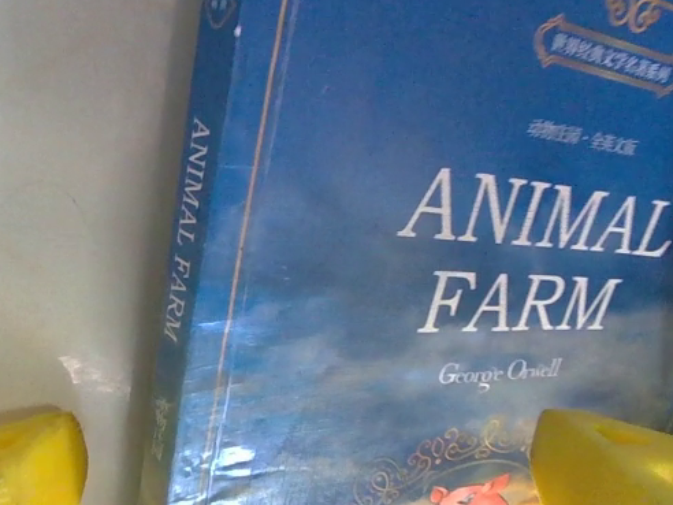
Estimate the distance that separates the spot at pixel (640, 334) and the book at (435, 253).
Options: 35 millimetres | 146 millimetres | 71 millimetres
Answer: 71 millimetres
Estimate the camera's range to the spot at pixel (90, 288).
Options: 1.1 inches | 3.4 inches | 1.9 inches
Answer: 3.4 inches
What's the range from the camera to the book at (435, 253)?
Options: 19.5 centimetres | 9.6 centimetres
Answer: 9.6 centimetres
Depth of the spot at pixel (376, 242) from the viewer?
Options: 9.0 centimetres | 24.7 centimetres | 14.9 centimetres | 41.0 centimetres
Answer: 9.0 centimetres
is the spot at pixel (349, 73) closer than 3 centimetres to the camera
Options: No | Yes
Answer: No
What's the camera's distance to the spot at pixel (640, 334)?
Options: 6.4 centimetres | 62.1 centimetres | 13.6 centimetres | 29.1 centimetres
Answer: 13.6 centimetres
